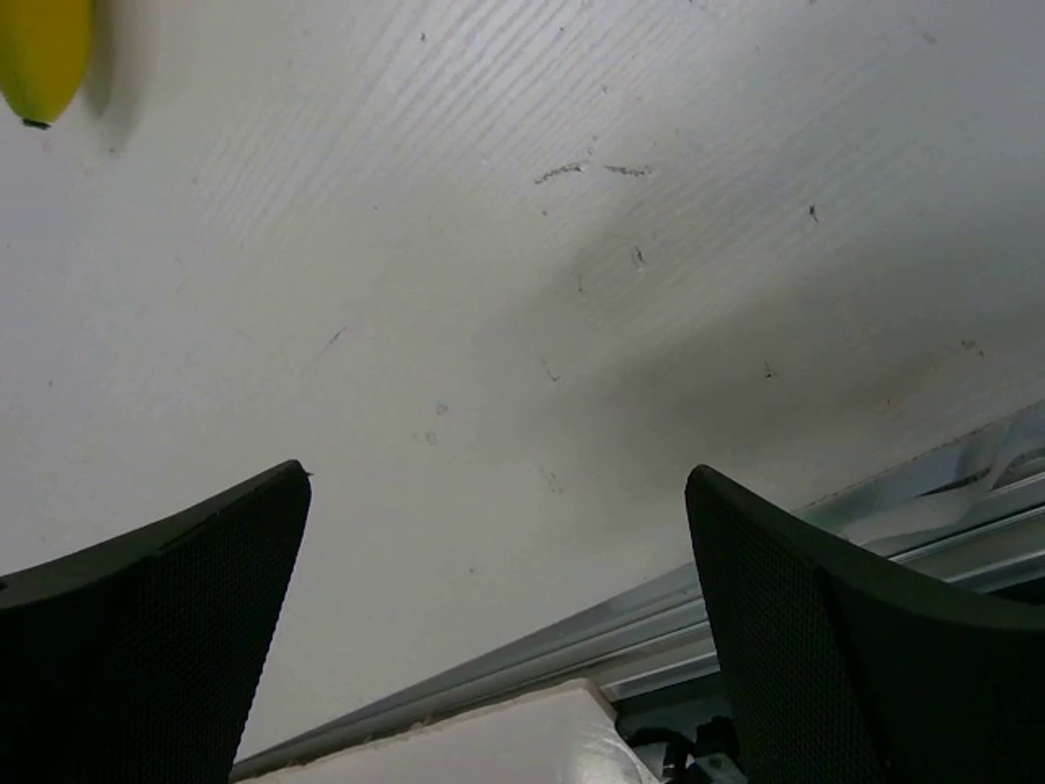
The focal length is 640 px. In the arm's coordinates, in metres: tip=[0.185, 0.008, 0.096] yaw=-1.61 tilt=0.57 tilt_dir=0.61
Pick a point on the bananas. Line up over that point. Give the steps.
Bananas: pixel (41, 57)
Spot straight below the gripper: (591, 353)
Offset right in the image ~ -0.192 m
Offset up in the image ~ 0.090 m
Image right, in the arm's axes = (cos(yaw), sin(yaw)) = (cos(-1.61), sin(-1.61)) = (-0.039, -0.999)
Image up, in the arm's axes = (-sin(yaw), cos(yaw)) = (0.999, -0.039)
Move = offset right * image right + offset up * image up = -0.192 * (-0.039, -0.999) + 0.090 * (0.999, -0.039) = (0.097, 0.188) m
New position = tip + move = (0.185, 0.008) + (0.097, 0.188) = (0.282, 0.196) m
Distance to move = sqrt(0.097**2 + 0.188**2) = 0.212 m
Lined up before the move (within 0.02 m)? 0.212 >= 0.02, so no
